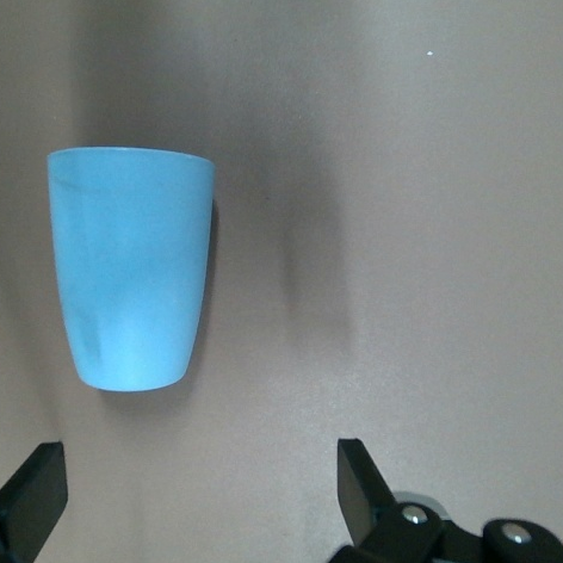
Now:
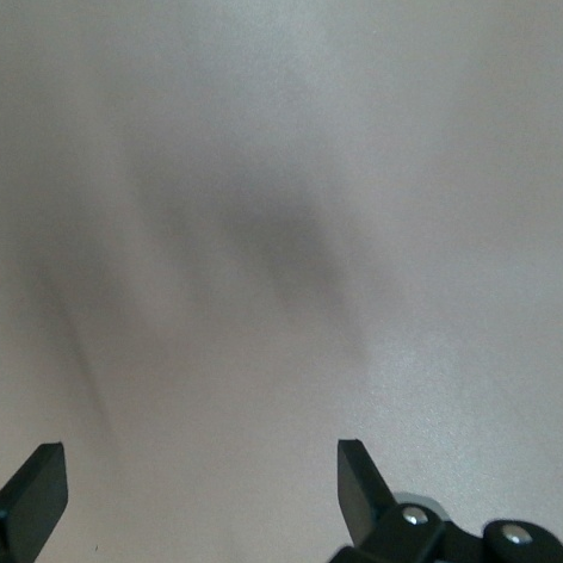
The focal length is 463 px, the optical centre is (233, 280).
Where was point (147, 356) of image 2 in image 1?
[201, 521]
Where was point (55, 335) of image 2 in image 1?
[89, 460]
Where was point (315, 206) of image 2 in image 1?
[454, 417]
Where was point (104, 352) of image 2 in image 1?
[148, 500]
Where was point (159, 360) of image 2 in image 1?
[214, 531]
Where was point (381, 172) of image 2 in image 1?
[542, 403]
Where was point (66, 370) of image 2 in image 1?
[93, 505]
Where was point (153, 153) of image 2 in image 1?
[274, 284]
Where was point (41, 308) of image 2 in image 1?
[79, 422]
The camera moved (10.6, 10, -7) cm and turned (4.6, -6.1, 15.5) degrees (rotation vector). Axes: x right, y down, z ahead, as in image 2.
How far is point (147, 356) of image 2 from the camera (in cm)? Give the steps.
In image 1: (201, 521)
Lens distortion: small
Corrected for the turn = (201, 521) rotated by (-4.6, 6.1, -15.5) degrees = (324, 565)
Disparity in y = 565 - 356 = 209 px
Pixels from centre = 565 - 280 = 285 px
Depth = (focal length · move down - pixels from centre · move ahead) / disparity = (463 · 10 - 285 · (-7)) / 209 = (4630 - (-1995)) / 209 = 6625 / 209 = 31.7 cm
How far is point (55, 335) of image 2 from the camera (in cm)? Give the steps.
In image 1: (89, 460)
Lens distortion: small
Corrected for the turn = (89, 460) rotated by (-4.6, 6.1, -15.5) degrees = (195, 526)
Disparity in y = 526 - 335 = 191 px
Pixels from centre = 526 - 280 = 246 px
Depth = (focal length · move down - pixels from centre · move ahead) / disparity = (463 · 10 - 246 · (-7)) / 191 = (4630 - (-1722)) / 191 = 6352 / 191 = 33.3 cm
